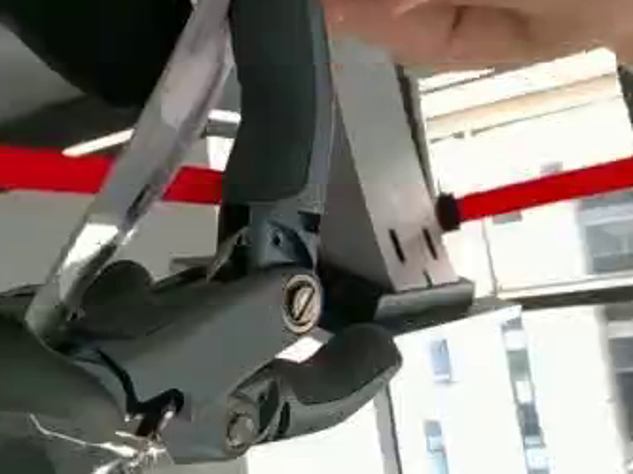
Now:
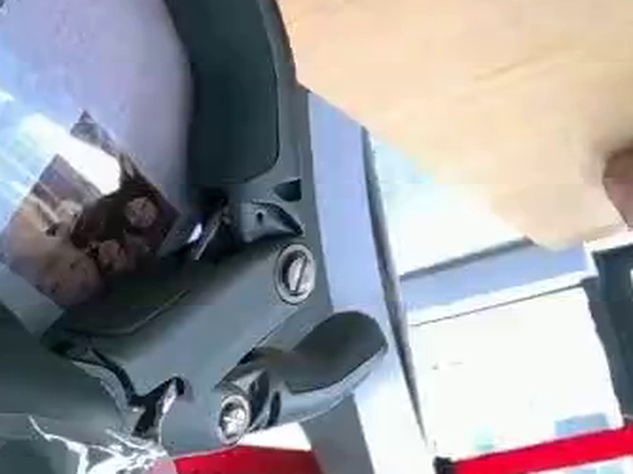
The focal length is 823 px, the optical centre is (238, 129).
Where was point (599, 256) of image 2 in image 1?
hidden
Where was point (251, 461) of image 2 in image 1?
hidden
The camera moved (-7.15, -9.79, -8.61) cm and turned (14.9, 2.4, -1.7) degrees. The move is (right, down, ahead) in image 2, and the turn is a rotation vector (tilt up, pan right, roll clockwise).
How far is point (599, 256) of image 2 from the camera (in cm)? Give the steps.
Match in image 1: hidden, so can't triangulate
Estimated depth ≈ 313.9 cm
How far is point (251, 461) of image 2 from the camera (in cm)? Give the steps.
Match in image 1: hidden, so can't triangulate
Estimated depth ≈ 109.8 cm
